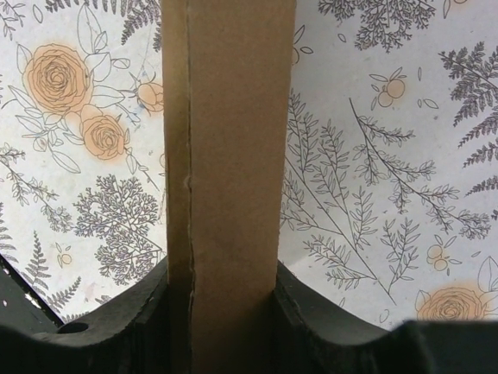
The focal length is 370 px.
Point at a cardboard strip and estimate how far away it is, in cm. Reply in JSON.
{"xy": [228, 36], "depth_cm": 7.8}
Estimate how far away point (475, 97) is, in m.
0.203
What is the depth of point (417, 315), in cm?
24.8
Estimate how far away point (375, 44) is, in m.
0.199
